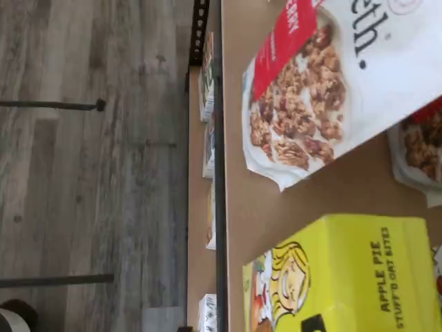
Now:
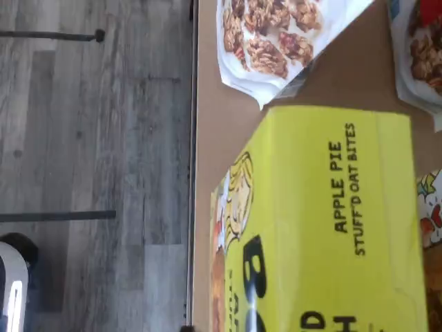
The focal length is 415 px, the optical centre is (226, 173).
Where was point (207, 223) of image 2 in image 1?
[240, 293]
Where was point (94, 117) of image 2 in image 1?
[94, 181]
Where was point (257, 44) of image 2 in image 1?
[284, 144]
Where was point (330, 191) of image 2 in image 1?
[375, 280]
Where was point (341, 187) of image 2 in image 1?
[383, 276]
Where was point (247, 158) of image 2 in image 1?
[297, 247]
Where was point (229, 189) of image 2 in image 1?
[273, 269]
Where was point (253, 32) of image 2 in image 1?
[281, 135]
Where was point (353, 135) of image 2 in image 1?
[387, 236]
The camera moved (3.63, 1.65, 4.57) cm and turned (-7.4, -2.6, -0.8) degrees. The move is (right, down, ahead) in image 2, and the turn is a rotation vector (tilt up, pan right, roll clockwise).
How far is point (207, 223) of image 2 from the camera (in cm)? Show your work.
Match in image 1: (240, 293)
Lens distortion: small
Corrected for the turn = (240, 293) rotated by (7.4, 2.6, 0.8) degrees = (257, 237)
Parallax in x = 257 - 207 = 50 px
Pixels from centre = 257 - 226 = 31 px
Depth = (focal length × move right - pixels from centre × move ahead) / parallax = (415 × 3.63 - 31 × 4.57) / 50 = (1506.45 - 141.67) / 50 = 1364.78 / 50 = 27.3 cm
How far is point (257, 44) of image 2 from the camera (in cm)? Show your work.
Match in image 1: (284, 144)
Lens distortion: small
Corrected for the turn = (284, 144) rotated by (7.4, 2.6, 0.8) degrees = (305, 90)
Parallax in x = 305 - 257 = 48 px
Pixels from centre = 305 - 226 = 79 px
Depth = (focal length × move right - pixels from centre × move ahead) / parallax = (415 × 3.63 - 79 × 4.57) / 48 = (1506.45 - 361.03) / 48 = 1145.42 / 48 = 23.9 cm
